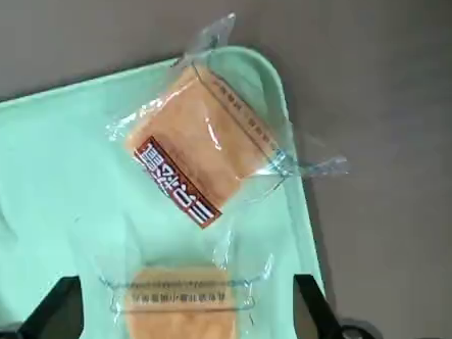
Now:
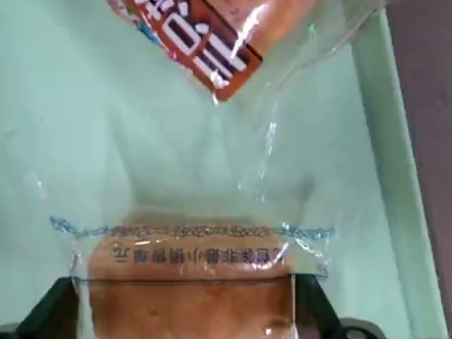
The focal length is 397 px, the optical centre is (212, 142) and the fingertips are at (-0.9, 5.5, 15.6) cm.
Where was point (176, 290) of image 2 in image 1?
[170, 315]
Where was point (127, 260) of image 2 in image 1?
[142, 302]
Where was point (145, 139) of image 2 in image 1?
[153, 226]
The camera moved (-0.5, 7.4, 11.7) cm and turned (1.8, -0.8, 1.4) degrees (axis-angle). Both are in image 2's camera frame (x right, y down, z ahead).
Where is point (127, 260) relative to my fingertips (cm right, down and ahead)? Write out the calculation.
Match in image 1: (142, 302)
Lens distortion: small
With the camera's turn undone = (142, 302) rotated by (-1.8, 0.8, -1.4) degrees = (151, 318)
Disparity in y = 318 - 260 = 58 px
Pixels from centre = 318 - 142 = 176 px
Depth = (focal length * move down - pixels from centre * move ahead) / disparity = (397 * 7.4 - 176 * 11.7) / 58 = (2937.8 - 2059.2) / 58 = 878.6 / 58 = 15.1 cm
Right of the camera = (x - centre x) * depth / focal length = (127 - 212) * 15.1 / 397 = -3.2 cm
Down from the camera = (y - centre y) * depth / focal length = (260 - 142) * 15.1 / 397 = 4.5 cm
Offset = (right, down, depth) - fingertips = (-3.2, 4.5, 15.1) - (-0.9, 5.5, 15.6) = (-2.3, -1.0, -0.5) cm
Is that point where the fingertips would close? maybe
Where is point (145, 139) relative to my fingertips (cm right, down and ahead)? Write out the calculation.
Match in image 1: (153, 226)
Lens distortion: small
With the camera's turn undone = (153, 226) rotated by (-1.8, 0.8, -1.4) degrees = (160, 240)
Disparity in y = 240 - 139 = 101 px
Pixels from centre = 240 - 142 = 98 px
Depth = (focal length * move down - pixels from centre * move ahead) / disparity = (397 * 7.4 - 98 * 11.7) / 101 = (2937.8 - 1146.6) / 101 = 1791.2 / 101 = 17.7 cm
Right of the camera = (x - centre x) * depth / focal length = (145 - 212) * 17.7 / 397 = -3.0 cm
Down from the camera = (y - centre y) * depth / focal length = (139 - 142) * 17.7 / 397 = -0.1 cm
Offset = (right, down, depth) - fingertips = (-3.0, -0.1, 17.7) - (-0.9, 5.5, 15.6) = (-2.1, -5.6, 2.1) cm
Is that point where the fingertips would close? no
